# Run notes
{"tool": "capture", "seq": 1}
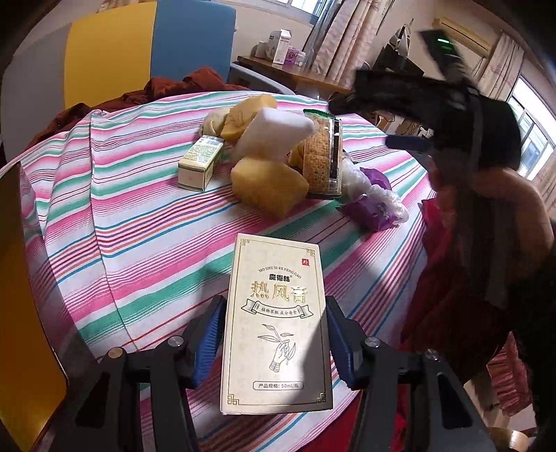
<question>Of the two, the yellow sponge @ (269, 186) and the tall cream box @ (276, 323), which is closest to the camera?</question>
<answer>the tall cream box</answer>
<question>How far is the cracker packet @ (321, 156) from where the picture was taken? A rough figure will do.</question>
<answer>23cm</answer>
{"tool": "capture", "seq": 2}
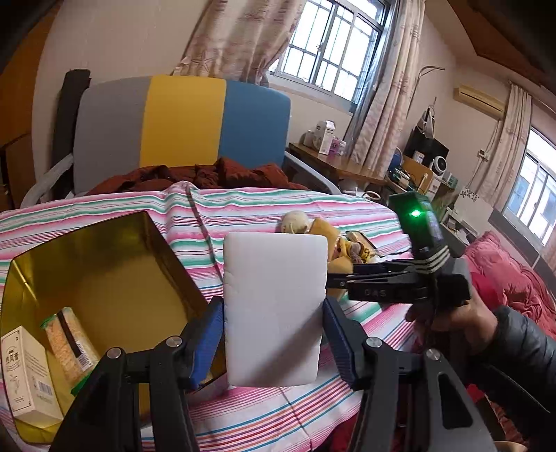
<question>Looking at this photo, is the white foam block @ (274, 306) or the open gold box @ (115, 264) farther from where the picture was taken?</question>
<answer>the open gold box</answer>
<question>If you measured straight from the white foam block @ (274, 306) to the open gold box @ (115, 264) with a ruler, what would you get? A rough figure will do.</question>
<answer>29cm</answer>
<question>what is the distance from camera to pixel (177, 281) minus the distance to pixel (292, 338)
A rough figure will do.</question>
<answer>15cm</answer>
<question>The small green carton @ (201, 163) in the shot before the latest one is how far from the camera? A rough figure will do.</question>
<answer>19cm</answer>
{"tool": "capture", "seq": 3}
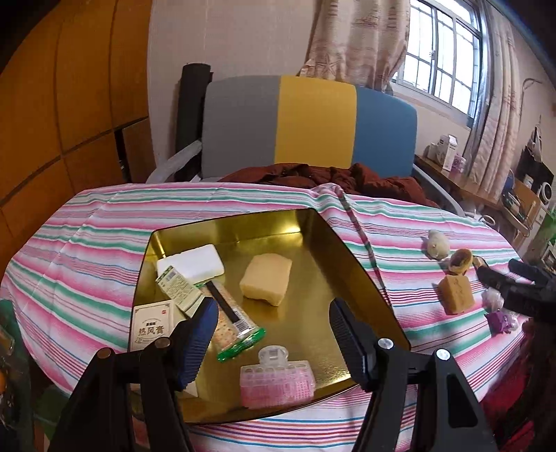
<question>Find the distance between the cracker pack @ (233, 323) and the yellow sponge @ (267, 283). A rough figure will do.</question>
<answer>6cm</answer>
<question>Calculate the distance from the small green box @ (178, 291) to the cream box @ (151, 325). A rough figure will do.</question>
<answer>5cm</answer>
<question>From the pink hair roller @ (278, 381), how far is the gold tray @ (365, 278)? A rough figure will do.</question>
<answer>16cm</answer>
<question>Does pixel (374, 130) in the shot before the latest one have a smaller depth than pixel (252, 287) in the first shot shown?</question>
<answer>nope</answer>
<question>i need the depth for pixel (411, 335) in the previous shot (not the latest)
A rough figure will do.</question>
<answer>29cm</answer>
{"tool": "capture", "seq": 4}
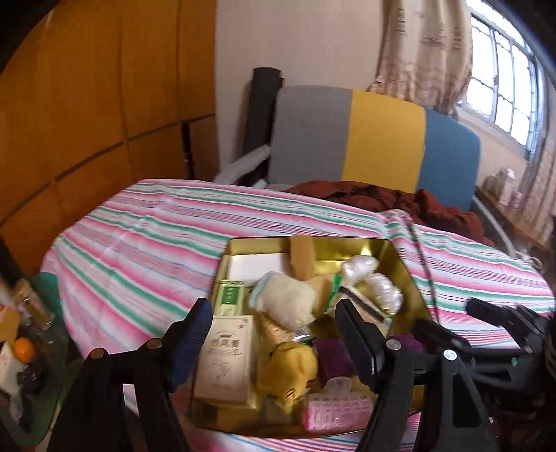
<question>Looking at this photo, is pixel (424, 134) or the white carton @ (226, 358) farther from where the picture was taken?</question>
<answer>pixel (424, 134)</answer>
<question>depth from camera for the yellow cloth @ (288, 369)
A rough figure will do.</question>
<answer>16cm</answer>
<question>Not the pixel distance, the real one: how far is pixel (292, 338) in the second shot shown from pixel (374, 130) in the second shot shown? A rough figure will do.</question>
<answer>179cm</answer>
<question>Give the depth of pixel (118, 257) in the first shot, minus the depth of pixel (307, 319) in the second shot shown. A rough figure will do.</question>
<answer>3cm</answer>
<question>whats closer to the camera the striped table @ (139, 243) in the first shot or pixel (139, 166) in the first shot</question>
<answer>the striped table @ (139, 243) in the first shot</answer>
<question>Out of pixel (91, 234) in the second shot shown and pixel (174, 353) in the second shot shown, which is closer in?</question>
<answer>pixel (174, 353) in the second shot shown</answer>
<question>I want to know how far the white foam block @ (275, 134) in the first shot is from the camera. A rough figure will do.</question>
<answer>18cm</answer>
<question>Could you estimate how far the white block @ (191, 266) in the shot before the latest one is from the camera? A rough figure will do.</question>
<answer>29cm</answer>
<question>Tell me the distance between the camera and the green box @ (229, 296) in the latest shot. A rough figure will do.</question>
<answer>26cm</answer>
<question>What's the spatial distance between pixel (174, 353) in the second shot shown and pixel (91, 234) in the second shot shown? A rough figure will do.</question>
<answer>31cm</answer>
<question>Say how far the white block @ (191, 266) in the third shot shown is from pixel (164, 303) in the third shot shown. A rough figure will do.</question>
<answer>10cm</answer>
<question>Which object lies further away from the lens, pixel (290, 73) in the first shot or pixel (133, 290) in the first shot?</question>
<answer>pixel (290, 73) in the first shot</answer>
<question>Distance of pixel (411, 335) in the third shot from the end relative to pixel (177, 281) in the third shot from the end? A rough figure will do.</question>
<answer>38cm</answer>
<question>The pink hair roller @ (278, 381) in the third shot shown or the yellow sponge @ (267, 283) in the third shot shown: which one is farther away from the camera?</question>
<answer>the yellow sponge</answer>
